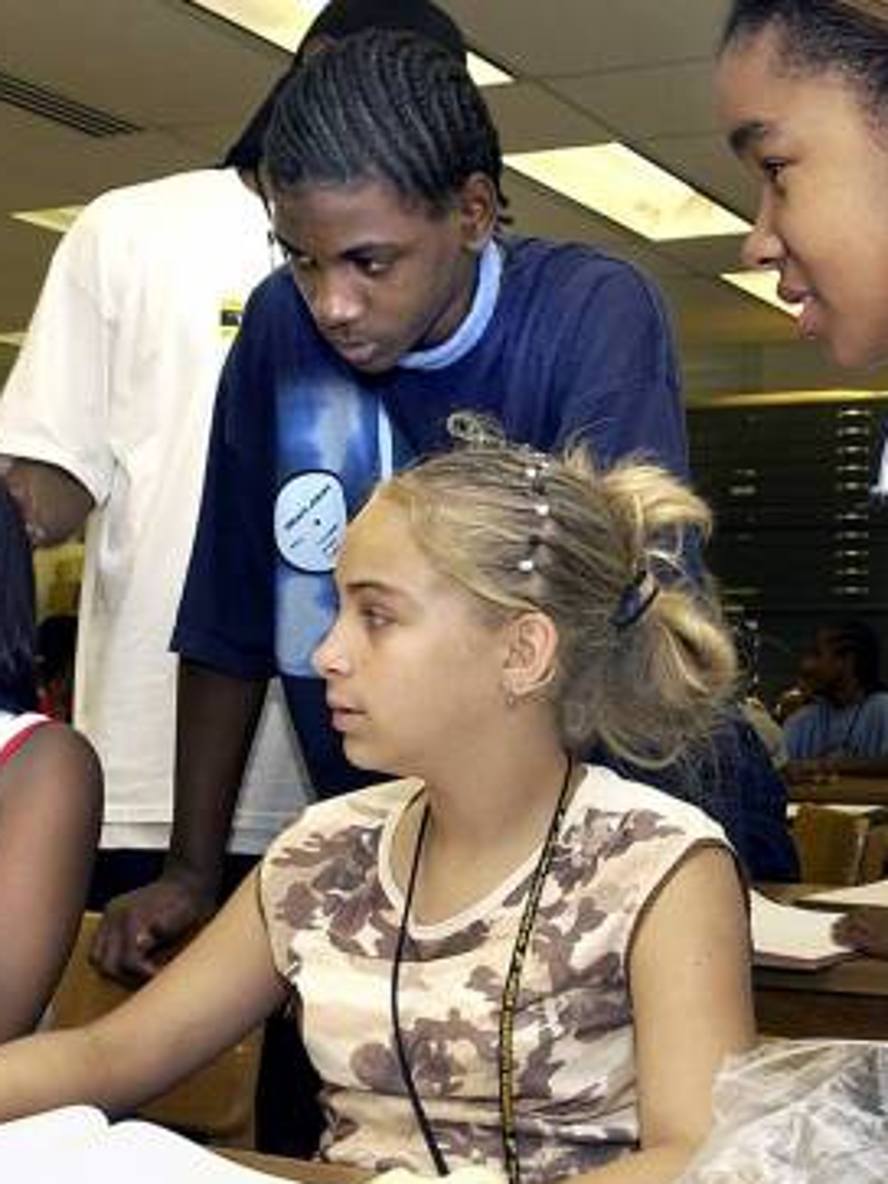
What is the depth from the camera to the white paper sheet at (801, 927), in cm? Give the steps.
Edges: (752, 949), (853, 950)
Actual size parallel to the image plane ≈ 11.1 cm
Size in pixels = √((853 - 752)² + (950 - 949)²) = 101 px
Focal length ≈ 1950 px
Depth = focal length × actual size / size in pixels = 1950 × 11.1 / 101 = 214.3 cm
